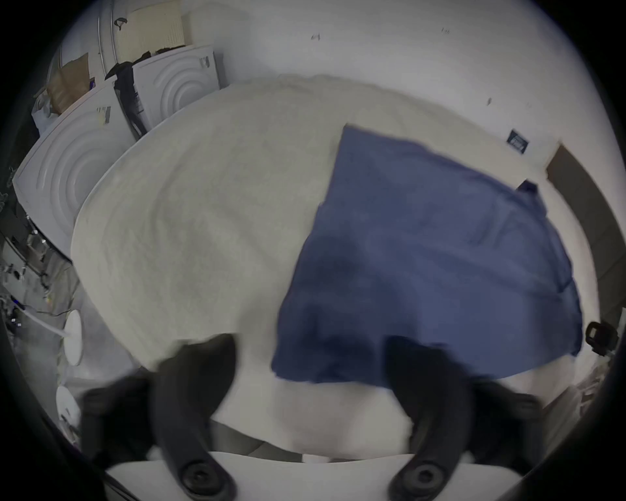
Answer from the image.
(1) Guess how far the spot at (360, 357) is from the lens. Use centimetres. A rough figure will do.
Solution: Estimated at 12 centimetres.
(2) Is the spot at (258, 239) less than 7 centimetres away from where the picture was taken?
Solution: No.
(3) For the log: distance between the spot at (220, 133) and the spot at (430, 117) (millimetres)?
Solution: Roughly 602 millimetres.
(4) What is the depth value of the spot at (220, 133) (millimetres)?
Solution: Estimated at 290 millimetres.
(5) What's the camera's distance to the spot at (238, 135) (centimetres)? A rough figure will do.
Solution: Somewhere near 28 centimetres.
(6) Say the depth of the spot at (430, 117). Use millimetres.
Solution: Its depth is about 410 millimetres.
